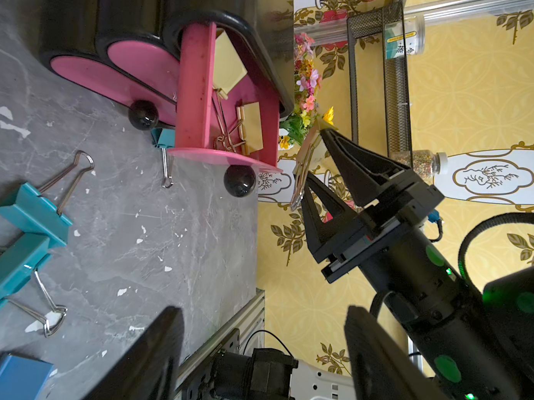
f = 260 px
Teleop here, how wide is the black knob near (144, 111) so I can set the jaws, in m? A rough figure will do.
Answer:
0.03
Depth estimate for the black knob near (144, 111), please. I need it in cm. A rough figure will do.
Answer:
27
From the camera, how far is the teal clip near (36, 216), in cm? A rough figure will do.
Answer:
19
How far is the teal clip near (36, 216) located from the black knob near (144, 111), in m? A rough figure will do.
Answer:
0.13
